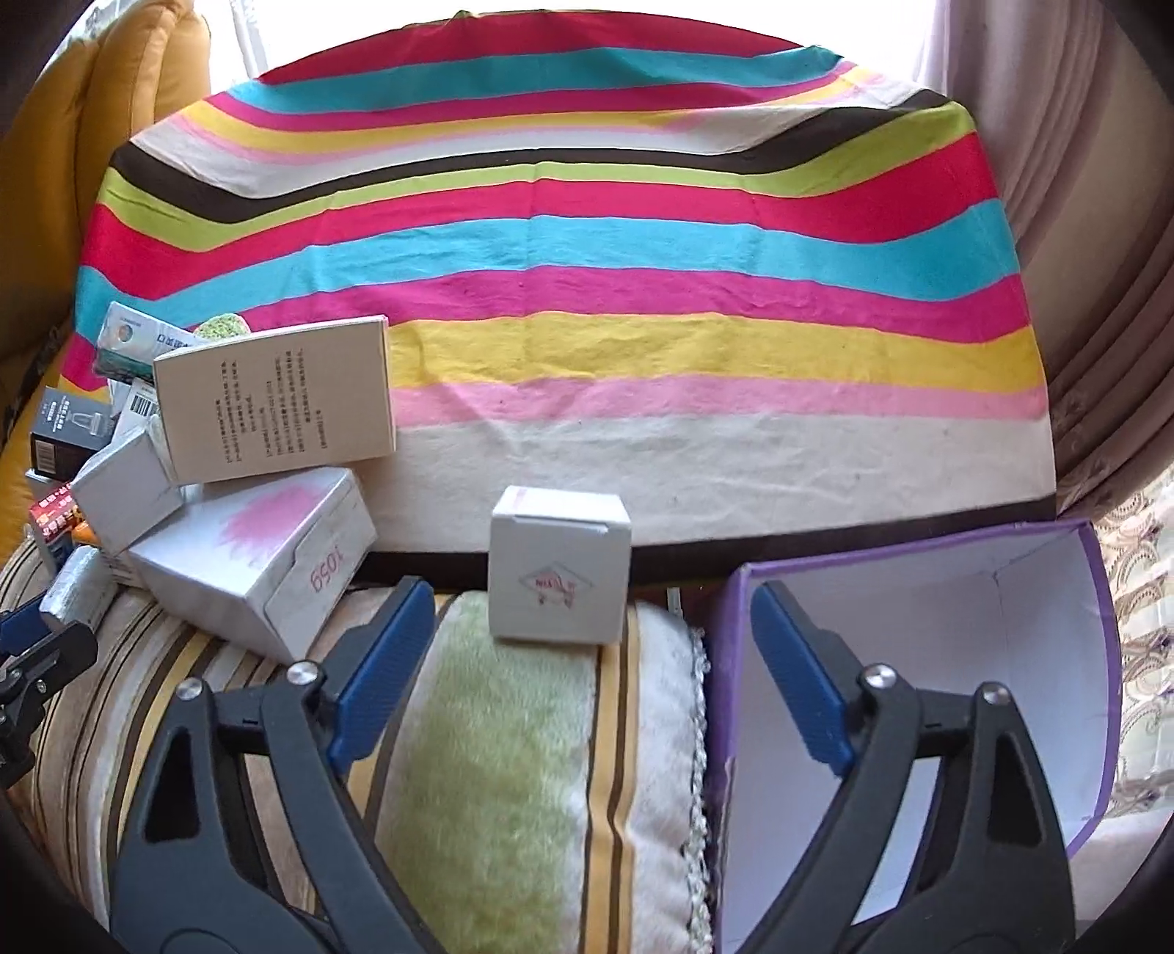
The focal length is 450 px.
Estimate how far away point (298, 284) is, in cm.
25.1
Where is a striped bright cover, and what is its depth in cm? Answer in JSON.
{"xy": [703, 273], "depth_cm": 25.5}
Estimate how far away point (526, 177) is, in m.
0.322
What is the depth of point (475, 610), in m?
0.144
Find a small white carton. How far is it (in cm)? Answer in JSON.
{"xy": [560, 548], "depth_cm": 12.4}
